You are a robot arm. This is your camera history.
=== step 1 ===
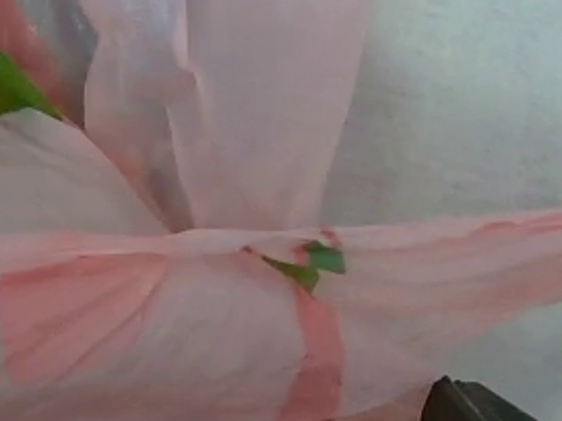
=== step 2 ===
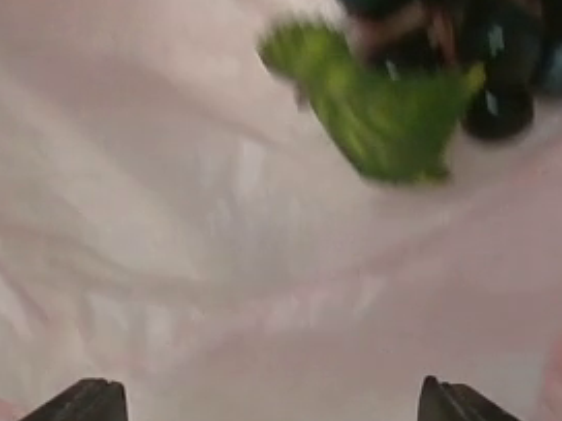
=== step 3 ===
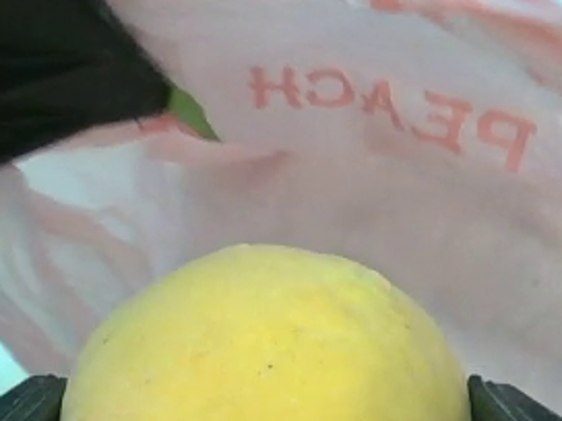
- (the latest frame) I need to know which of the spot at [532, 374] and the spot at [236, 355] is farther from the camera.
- I think the spot at [532, 374].
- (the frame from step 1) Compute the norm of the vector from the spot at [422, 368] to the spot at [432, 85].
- Estimated: 7.5 centimetres.
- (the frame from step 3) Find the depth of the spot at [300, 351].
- Roughly 11.1 centimetres.
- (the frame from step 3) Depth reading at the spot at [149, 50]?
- It's 25.7 centimetres away.
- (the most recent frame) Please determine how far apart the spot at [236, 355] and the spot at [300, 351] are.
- Around 0.9 centimetres, point to point.
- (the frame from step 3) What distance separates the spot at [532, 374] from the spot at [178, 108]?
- Around 15.6 centimetres, point to point.
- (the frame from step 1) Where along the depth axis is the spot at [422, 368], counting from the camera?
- Roughly 14.2 centimetres from the viewpoint.
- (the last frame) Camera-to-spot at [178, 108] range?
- Depth: 27.7 centimetres.
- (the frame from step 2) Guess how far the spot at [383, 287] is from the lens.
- 22.7 centimetres.
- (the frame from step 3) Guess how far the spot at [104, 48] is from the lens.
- 23.8 centimetres from the camera.
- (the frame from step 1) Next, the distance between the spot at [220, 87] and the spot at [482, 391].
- My estimate is 7.7 centimetres.
